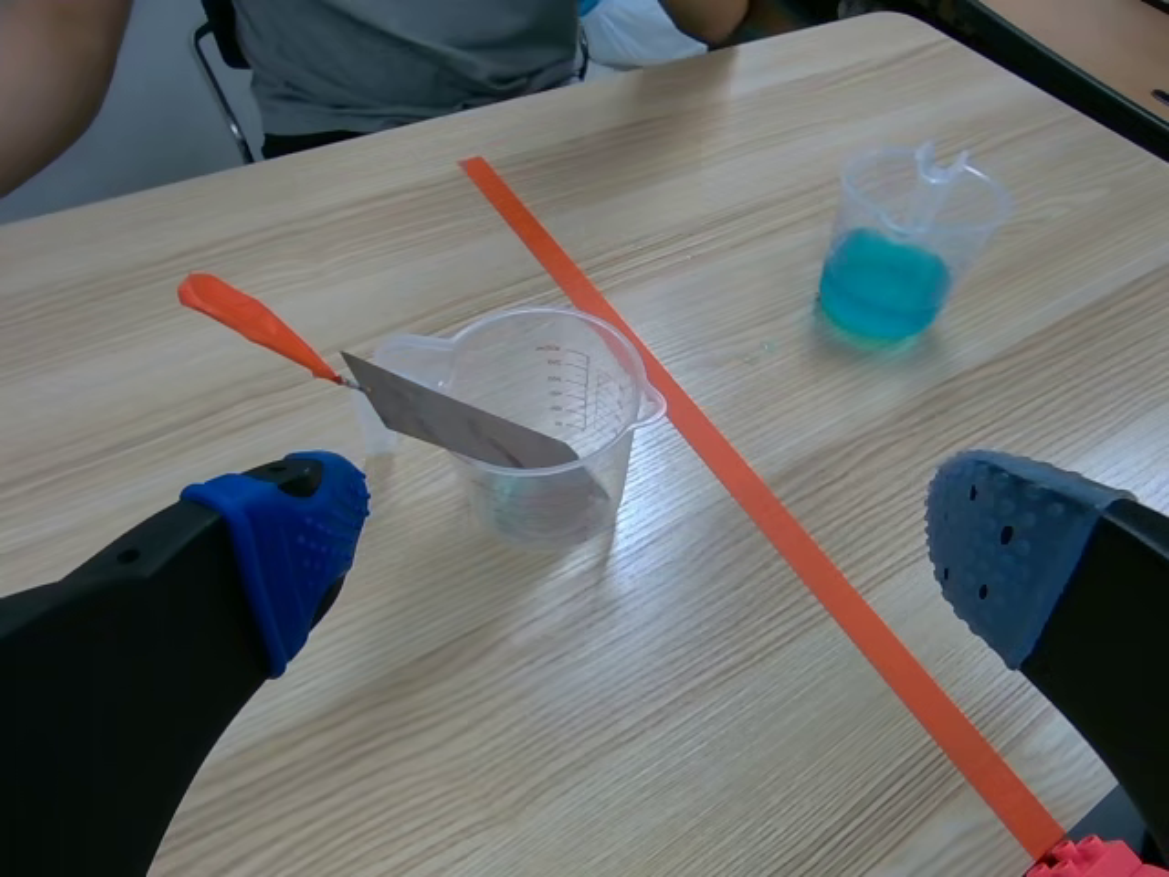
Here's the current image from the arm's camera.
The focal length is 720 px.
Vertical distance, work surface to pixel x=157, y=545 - 0.247m.
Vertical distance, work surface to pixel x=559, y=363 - 0.061m.
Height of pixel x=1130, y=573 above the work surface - 0.253m.
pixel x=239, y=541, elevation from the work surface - 0.241m.
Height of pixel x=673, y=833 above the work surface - 0.000m.
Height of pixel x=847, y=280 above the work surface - 0.035m.
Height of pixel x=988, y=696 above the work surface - 0.000m.
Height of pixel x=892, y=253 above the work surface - 0.068m.
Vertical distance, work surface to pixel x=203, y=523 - 0.246m.
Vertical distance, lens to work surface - 0.319m.
